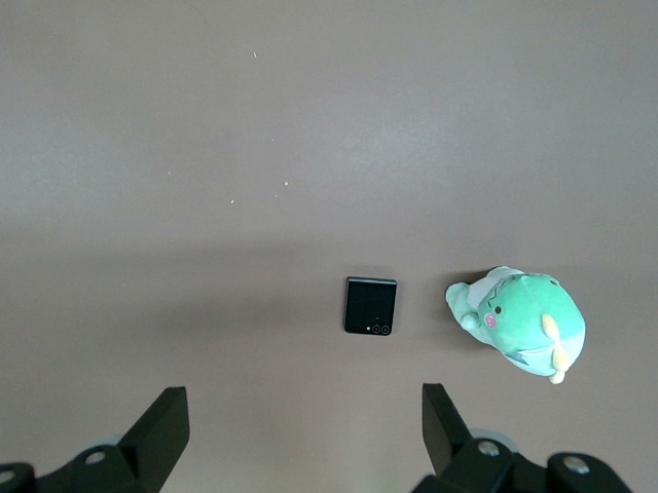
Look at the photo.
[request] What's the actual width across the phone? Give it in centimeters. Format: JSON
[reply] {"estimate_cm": 7.1}
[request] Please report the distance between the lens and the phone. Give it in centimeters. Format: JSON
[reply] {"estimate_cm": 58.5}
